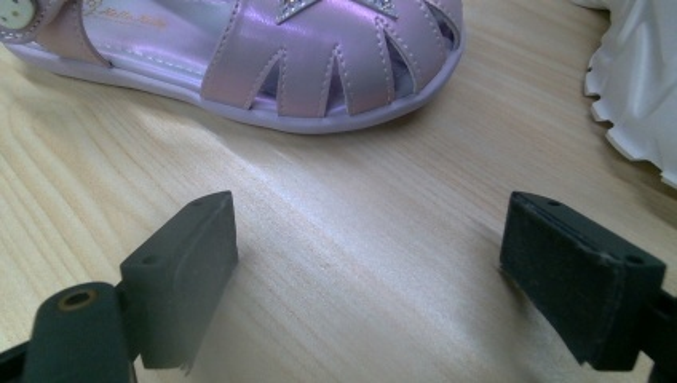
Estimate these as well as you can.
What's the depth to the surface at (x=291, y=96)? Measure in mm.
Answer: 109
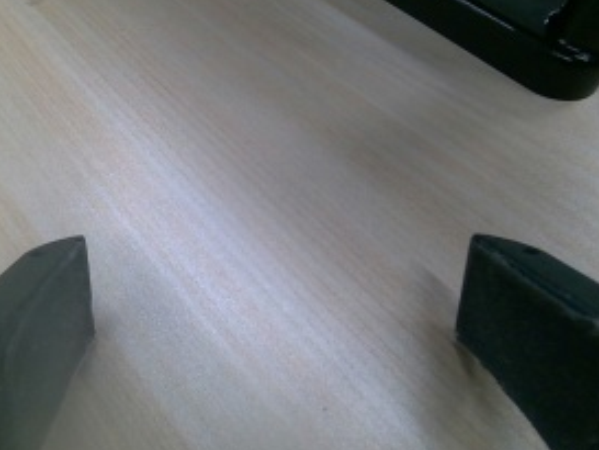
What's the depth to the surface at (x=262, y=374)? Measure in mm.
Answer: 98
